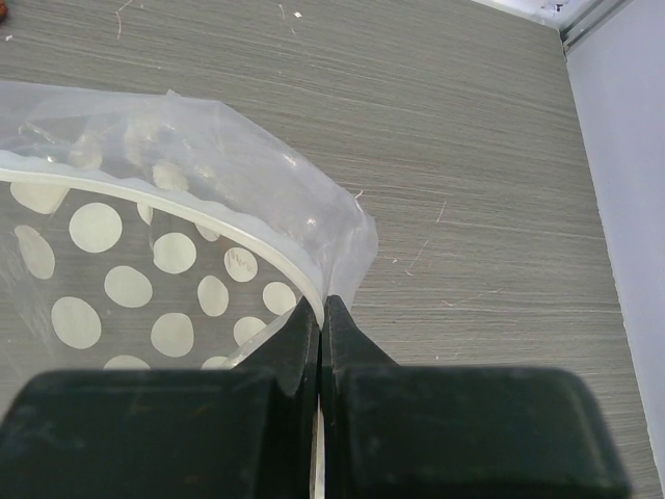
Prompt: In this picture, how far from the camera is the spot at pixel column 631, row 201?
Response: 52.3 centimetres

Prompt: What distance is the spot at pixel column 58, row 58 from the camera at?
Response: 33.5 centimetres

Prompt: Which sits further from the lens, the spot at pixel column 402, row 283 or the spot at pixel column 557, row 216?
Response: the spot at pixel column 557, row 216

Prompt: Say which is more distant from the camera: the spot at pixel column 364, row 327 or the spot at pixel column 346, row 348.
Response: the spot at pixel column 364, row 327

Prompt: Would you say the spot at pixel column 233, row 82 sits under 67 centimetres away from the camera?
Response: yes

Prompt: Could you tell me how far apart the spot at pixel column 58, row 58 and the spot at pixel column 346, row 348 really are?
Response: 37.9 centimetres

